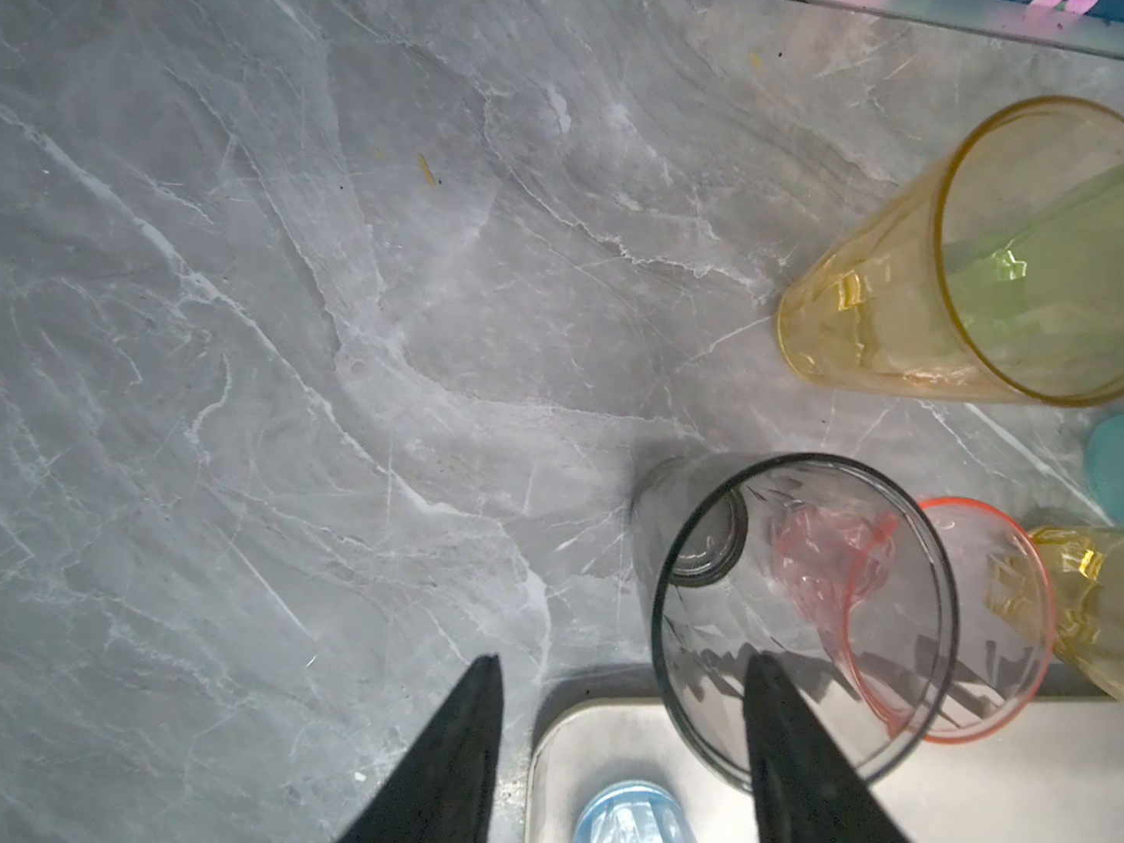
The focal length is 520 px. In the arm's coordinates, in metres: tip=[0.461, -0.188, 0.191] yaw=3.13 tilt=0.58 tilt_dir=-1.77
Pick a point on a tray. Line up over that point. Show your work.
Tray: pixel (1040, 790)
Spot straight below the gripper: (581, 536)
Offset right in the image ≈ 0.254 m
Offset up in the image ≈ -0.134 m
Image right, in the arm's axes = (cos(yaw), sin(yaw)) = (cos(3.13), sin(3.13)) = (-1.000, 0.012)
Image up, in the arm's axes = (-sin(yaw), cos(yaw)) = (-0.012, -1.000)
Move = offset right × image right + offset up × image up = 0.254 × (-1.000, 0.012) + (-0.134) × (-0.012, -1.000) = (-0.252, 0.137) m
New position = tip + move = (0.461, -0.188) + (-0.252, 0.137) = (0.209, -0.051) m
Length of the move = √((-0.252)² + 0.137²) = 0.287 m
Lined up before moving (within 0.02 m)? 0.287 ≥ 0.02, so no
